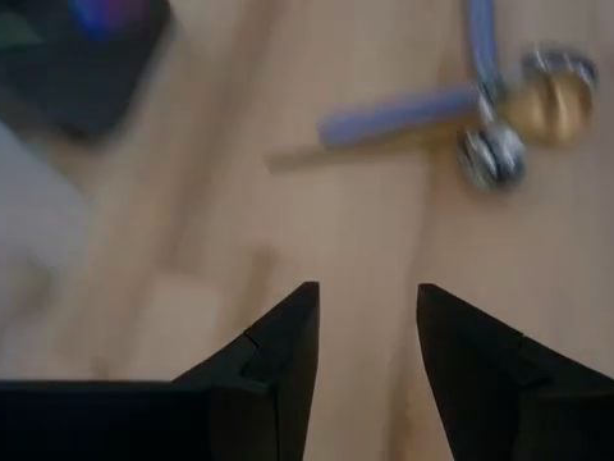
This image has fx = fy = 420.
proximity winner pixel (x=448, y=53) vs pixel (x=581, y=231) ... Pixel (x=581, y=231).
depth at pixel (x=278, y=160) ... 240 mm.
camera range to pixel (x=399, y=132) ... 235 mm.
